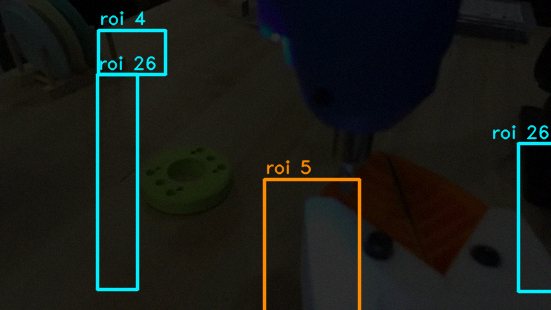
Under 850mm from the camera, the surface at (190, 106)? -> Yep.
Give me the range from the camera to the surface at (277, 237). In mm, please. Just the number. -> 370
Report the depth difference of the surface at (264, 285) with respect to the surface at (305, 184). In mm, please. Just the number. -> -96
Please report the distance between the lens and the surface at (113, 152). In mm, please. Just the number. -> 465
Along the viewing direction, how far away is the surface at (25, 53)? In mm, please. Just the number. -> 553
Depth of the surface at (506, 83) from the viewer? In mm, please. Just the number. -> 620
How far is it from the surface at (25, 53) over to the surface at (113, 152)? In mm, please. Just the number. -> 218
